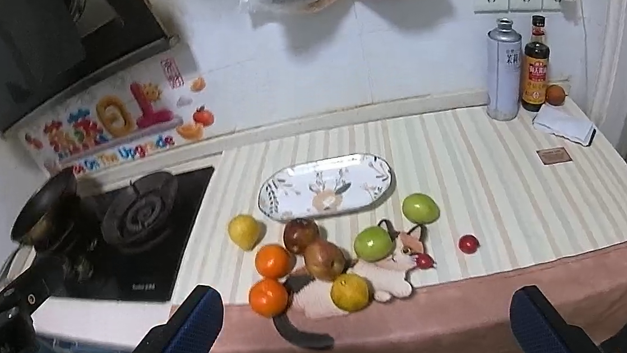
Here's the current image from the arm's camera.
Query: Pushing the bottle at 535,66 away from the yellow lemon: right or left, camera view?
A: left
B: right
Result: B
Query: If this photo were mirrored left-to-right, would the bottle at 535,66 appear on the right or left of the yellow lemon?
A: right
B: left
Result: B
